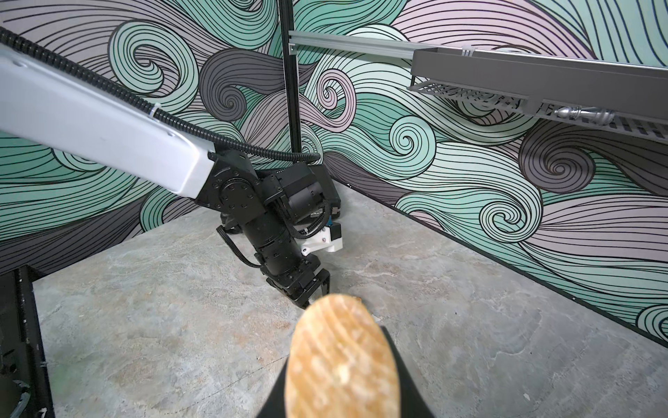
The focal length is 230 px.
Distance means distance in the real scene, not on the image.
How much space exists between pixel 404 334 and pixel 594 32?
553 mm

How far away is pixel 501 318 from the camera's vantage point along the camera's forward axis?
468 mm

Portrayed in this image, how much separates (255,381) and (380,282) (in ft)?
0.937

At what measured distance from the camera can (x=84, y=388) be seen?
337 millimetres

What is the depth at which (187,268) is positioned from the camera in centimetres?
50.7

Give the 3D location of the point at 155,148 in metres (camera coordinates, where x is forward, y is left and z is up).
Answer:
(0.226, 0.178, 0.053)

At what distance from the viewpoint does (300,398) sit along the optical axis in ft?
0.213

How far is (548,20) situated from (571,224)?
361mm

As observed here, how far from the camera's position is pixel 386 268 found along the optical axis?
54.7 centimetres

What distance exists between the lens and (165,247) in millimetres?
548

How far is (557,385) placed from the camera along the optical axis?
0.383 m

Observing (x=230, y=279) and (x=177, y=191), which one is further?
(x=230, y=279)

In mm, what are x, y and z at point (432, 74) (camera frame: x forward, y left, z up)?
(403, -160, 213)

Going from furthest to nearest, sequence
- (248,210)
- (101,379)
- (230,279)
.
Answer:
1. (230,279)
2. (101,379)
3. (248,210)

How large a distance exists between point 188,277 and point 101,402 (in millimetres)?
202

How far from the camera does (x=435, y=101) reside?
0.565 meters

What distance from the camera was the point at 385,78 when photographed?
0.621 metres

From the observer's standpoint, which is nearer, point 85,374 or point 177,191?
point 177,191

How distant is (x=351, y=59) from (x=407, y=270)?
555mm

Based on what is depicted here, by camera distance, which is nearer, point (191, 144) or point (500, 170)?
point (191, 144)

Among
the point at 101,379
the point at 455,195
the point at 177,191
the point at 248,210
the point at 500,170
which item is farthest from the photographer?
the point at 455,195

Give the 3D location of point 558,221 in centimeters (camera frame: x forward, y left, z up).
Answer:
(49.4, -46.2, -2.9)

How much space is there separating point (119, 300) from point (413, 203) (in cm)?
71.6
